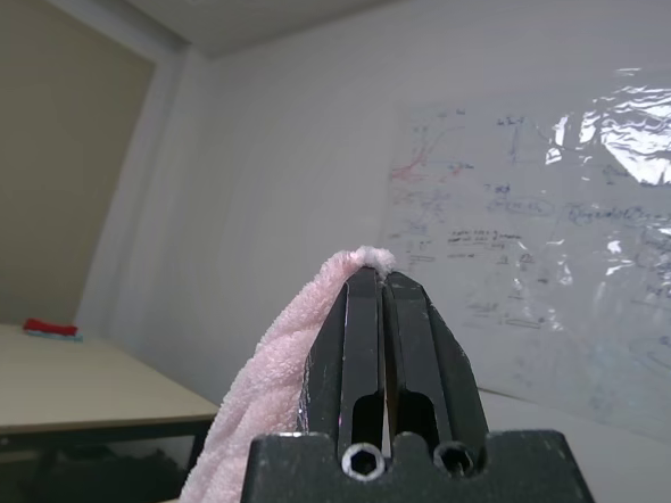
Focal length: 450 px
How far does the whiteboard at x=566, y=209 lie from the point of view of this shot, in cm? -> 127.3 centimeters
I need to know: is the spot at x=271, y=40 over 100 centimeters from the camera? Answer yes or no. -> Yes
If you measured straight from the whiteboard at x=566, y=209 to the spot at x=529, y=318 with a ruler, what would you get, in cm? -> 32.6 centimeters
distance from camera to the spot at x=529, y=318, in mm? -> 1274 millimeters
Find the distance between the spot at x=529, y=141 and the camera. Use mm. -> 1381 millimeters
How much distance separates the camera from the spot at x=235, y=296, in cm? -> 206.7 centimeters
